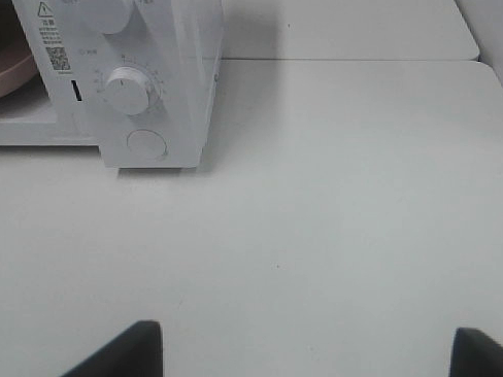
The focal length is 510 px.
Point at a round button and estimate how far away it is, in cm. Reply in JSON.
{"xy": [147, 144], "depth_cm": 48.7}
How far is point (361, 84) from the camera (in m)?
0.634
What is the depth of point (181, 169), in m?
0.528
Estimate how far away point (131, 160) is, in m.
0.499
